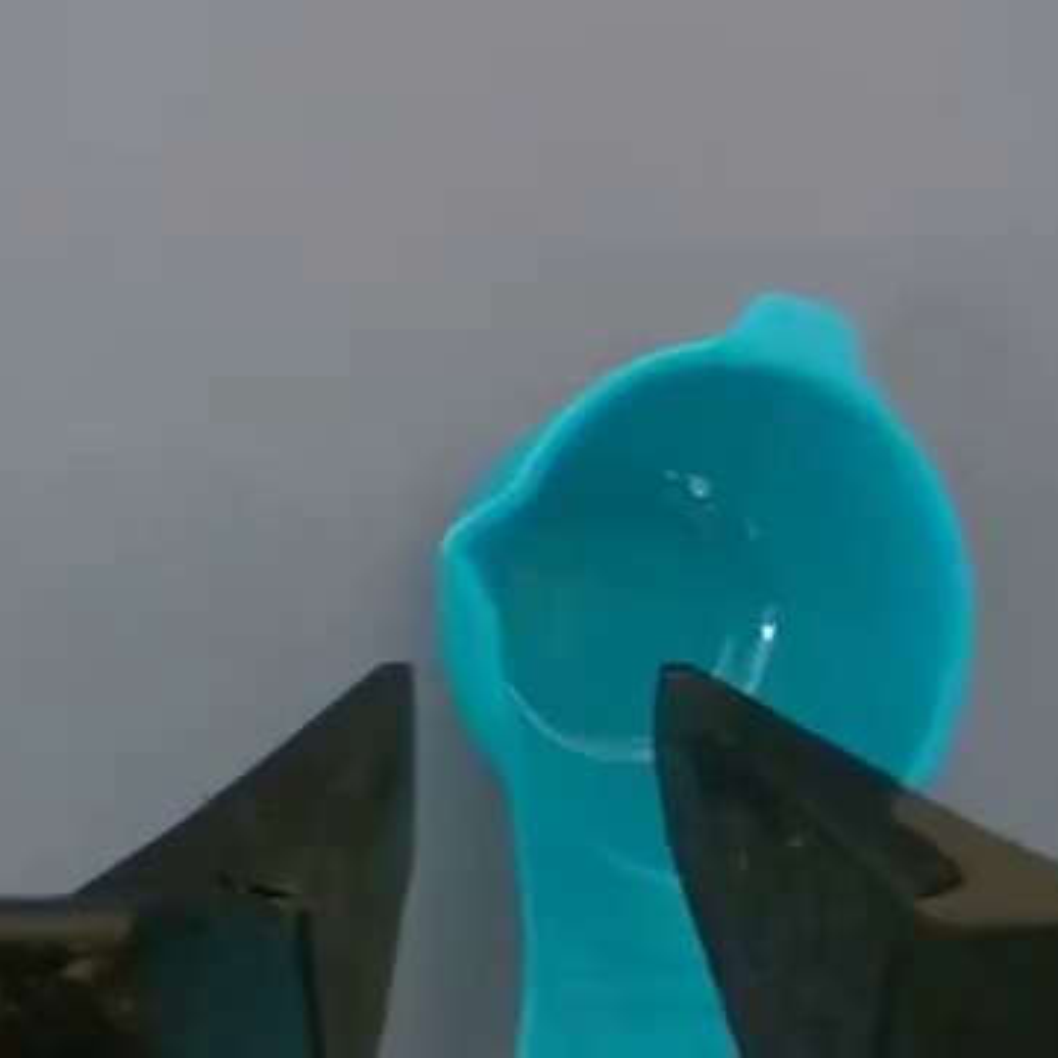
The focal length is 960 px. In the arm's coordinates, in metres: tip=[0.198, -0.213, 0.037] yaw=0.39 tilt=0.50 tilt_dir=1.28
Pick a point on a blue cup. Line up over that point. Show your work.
Blue cup: pixel (715, 527)
Where the gripper would land: (384, 653)
Error right in the picture ≈ 0.045 m
Error up in the picture ≈ 0.023 m
Picture right, in the arm's axes = (cos(yaw), sin(yaw)) = (cos(0.39), sin(0.39)) = (0.925, 0.380)
Picture up, in the arm's axes = (-sin(yaw), cos(yaw)) = (-0.380, 0.925)
Move = error right * picture right + error up * picture up = 0.045 * (0.925, 0.380) + 0.023 * (-0.380, 0.925) = (0.033, 0.038) m
New position = tip + move = (0.198, -0.213) + (0.033, 0.038) = (0.231, -0.175) m
Length of the move = sqrt(0.033^2 + 0.038^2) = 0.050 m
Lined up already (within 0.02 m)? 0.050 >= 0.02, so no
